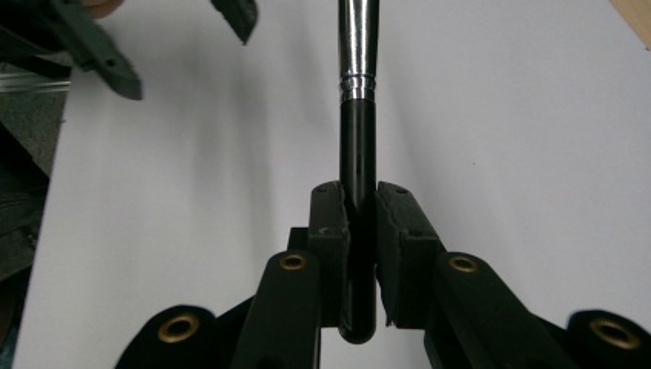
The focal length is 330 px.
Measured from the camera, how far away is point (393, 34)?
30.4 centimetres

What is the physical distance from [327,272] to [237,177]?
0.178 meters

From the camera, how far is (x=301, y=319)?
5.4 centimetres

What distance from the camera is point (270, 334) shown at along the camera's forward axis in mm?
51

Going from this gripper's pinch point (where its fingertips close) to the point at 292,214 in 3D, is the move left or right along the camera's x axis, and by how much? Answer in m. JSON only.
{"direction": "left", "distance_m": 0.031}

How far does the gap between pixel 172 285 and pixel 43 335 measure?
73mm

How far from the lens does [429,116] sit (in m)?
0.265

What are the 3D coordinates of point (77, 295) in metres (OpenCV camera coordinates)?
(-0.149, 0.067, 0.199)

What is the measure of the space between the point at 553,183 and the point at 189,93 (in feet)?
0.939

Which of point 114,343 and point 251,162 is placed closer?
point 114,343

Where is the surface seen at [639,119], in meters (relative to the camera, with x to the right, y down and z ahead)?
(0.254, -0.053, 0.268)

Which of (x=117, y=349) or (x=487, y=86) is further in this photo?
(x=487, y=86)

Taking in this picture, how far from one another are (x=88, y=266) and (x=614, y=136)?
390 millimetres

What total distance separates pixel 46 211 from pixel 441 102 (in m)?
0.299

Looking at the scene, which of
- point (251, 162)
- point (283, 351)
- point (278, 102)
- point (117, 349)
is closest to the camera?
point (283, 351)

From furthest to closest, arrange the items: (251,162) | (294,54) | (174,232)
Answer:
(294,54)
(251,162)
(174,232)

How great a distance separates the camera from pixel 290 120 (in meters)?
0.259

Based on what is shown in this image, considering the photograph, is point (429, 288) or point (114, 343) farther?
point (114, 343)

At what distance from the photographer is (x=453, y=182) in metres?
0.239

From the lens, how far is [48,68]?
42.06 inches

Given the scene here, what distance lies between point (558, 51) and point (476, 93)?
9.9 centimetres

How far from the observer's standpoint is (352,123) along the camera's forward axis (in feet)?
0.291

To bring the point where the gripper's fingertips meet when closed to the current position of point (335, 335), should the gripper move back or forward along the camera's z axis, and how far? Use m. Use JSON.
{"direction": "forward", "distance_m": 0.080}

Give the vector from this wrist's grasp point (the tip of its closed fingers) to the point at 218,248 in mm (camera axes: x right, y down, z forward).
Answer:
(-77, 34, 102)

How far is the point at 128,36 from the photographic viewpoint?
295 mm

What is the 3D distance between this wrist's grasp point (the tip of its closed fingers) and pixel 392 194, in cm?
2.6

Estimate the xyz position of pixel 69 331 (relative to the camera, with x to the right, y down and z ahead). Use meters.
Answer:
(-0.147, 0.085, 0.191)
